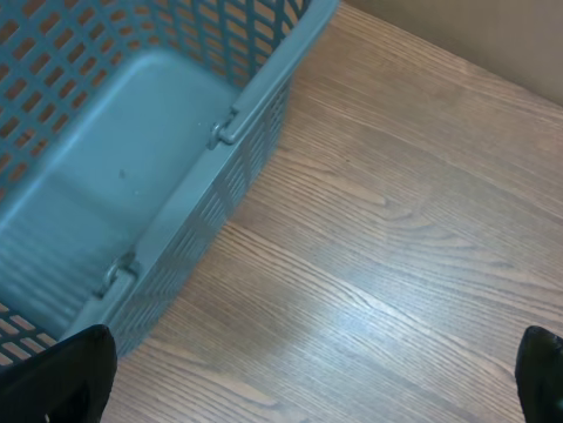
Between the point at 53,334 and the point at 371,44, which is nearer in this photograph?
the point at 53,334

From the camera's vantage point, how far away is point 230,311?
0.475 meters

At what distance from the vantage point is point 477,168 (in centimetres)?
50.9

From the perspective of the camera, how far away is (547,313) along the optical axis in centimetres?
46.2

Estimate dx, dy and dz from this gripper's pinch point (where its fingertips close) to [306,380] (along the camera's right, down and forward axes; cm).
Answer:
(2.4, 16.8, 36.0)

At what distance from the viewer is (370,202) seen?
19.76 inches

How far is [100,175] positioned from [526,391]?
518 millimetres

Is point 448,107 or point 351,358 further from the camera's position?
point 448,107

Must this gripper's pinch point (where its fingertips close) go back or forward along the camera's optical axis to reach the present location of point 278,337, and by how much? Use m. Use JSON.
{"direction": "forward", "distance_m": 0.372}

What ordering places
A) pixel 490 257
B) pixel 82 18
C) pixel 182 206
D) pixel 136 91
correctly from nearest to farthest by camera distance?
pixel 182 206 → pixel 82 18 → pixel 490 257 → pixel 136 91

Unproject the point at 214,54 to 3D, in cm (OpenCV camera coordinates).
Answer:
(-8.1, -19.2, 47.3)

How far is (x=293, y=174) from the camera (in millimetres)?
514

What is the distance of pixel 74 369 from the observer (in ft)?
0.270

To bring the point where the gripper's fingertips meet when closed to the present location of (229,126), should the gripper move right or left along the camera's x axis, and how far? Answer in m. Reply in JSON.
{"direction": "left", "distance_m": 0.036}

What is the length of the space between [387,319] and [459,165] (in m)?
0.233

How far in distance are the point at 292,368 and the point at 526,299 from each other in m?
0.312

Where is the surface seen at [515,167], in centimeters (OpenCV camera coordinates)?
(32.8, -6.2, 50.8)

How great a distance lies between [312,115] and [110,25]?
0.882 ft

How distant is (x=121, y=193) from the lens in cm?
49.9

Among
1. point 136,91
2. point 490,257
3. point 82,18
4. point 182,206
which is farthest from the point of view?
point 136,91

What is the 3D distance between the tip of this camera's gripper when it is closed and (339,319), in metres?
0.393

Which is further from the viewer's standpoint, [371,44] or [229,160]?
[371,44]

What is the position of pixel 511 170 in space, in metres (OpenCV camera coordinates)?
(0.323, -0.057, 0.507)

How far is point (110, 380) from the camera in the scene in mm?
98

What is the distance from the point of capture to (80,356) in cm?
8.4

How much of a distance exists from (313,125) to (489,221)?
0.895 feet

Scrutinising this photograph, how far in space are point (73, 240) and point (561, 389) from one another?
51.9 centimetres
